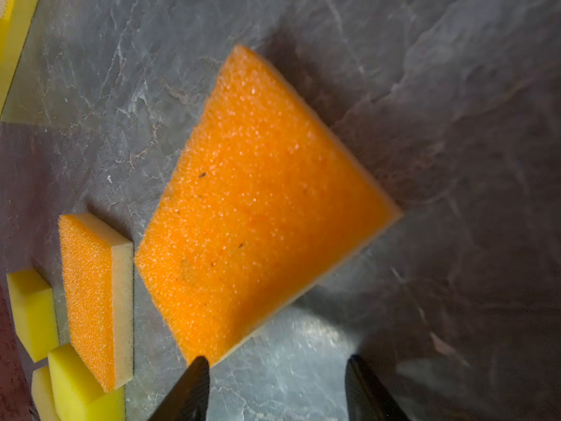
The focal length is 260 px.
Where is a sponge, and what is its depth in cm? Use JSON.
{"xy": [97, 252], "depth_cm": 16.8}
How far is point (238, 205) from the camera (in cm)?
9.4
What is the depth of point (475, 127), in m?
0.067
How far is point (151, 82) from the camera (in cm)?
13.9
